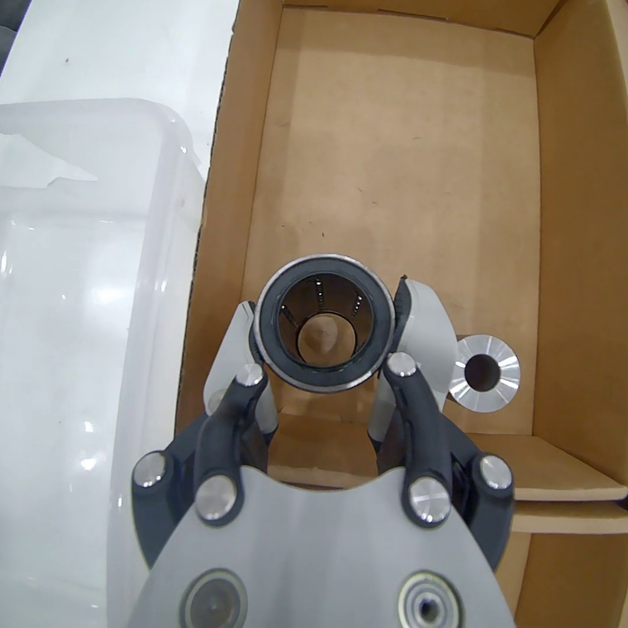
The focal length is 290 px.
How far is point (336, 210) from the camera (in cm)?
19.4
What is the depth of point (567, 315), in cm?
16.6
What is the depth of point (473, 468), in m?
0.068
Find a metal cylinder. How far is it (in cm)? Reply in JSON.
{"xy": [486, 369], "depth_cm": 14.1}
